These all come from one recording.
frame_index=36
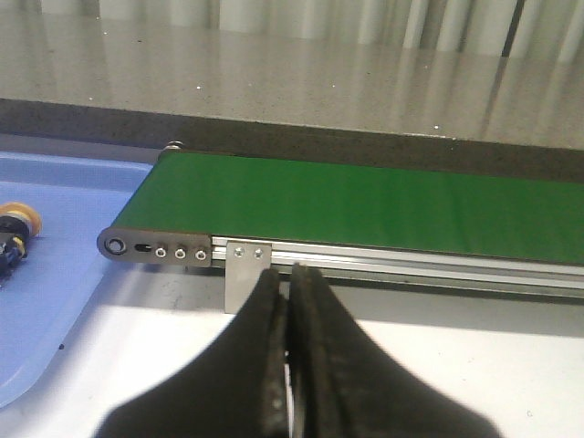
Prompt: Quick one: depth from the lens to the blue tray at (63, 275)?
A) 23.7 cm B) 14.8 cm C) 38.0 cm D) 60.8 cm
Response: C

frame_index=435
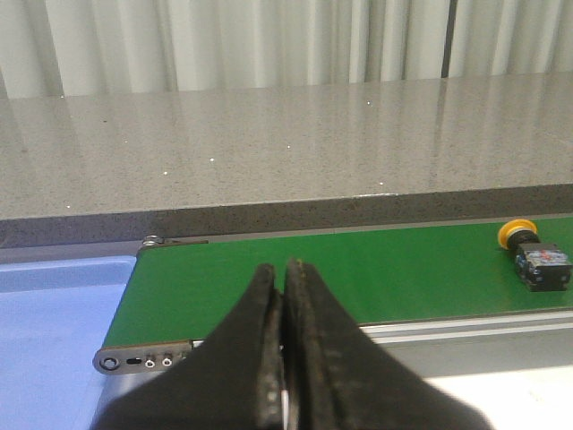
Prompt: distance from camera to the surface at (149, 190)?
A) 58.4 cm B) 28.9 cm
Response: A

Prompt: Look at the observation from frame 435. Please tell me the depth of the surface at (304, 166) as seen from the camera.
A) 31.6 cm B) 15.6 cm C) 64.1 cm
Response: C

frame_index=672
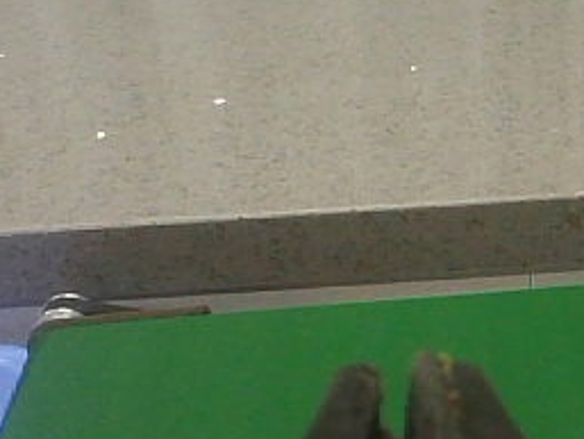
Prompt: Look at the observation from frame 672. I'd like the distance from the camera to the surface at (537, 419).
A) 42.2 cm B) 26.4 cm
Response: A

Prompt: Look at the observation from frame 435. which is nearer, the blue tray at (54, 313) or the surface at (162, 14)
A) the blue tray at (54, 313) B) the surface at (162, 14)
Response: A

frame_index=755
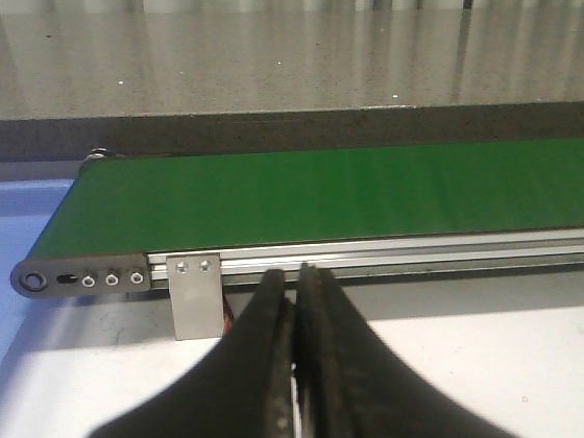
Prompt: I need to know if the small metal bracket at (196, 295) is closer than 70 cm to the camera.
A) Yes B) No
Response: A

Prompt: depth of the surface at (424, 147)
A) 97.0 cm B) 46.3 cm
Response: B

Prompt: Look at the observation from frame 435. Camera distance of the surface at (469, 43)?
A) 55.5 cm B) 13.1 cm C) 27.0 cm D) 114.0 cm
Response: D

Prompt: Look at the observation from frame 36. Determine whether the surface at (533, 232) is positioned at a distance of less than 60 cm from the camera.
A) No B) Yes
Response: B

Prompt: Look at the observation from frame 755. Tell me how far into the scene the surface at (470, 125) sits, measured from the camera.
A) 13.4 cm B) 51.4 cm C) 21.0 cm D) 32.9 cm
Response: B

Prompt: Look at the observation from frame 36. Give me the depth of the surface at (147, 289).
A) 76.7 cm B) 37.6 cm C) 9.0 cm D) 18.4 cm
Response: B

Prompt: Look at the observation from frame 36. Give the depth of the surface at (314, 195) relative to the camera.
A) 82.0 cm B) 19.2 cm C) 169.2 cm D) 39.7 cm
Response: D

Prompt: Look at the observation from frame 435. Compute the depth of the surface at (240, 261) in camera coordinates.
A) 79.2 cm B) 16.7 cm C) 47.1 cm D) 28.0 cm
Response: C

